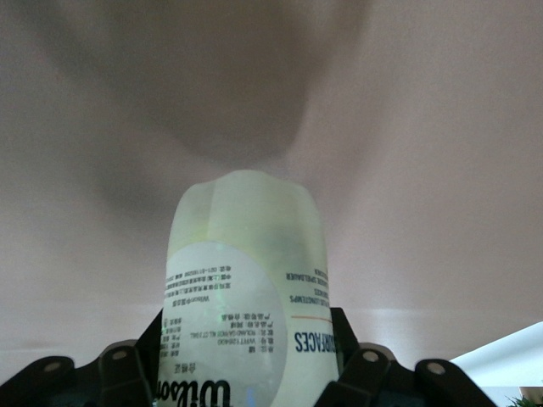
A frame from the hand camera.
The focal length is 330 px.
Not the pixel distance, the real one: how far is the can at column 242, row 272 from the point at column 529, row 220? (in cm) 27.1
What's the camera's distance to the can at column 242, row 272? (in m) 0.116
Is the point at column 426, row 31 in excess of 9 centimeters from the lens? Yes.
